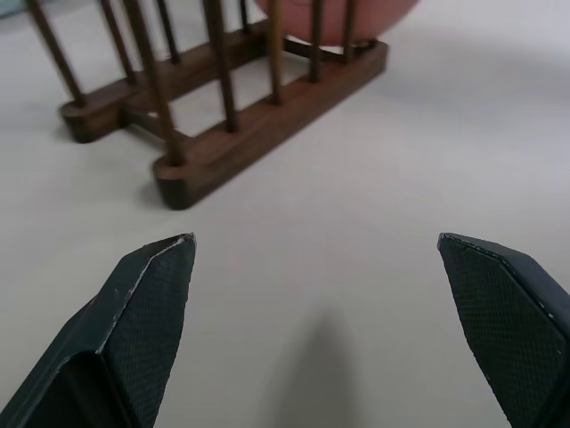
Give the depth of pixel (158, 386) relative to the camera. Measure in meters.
0.072
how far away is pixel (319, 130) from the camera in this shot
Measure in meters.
0.220
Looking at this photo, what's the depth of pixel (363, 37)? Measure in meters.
0.253
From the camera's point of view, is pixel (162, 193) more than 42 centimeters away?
no
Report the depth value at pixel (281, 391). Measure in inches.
4.4
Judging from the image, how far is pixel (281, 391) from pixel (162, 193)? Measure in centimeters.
11.0
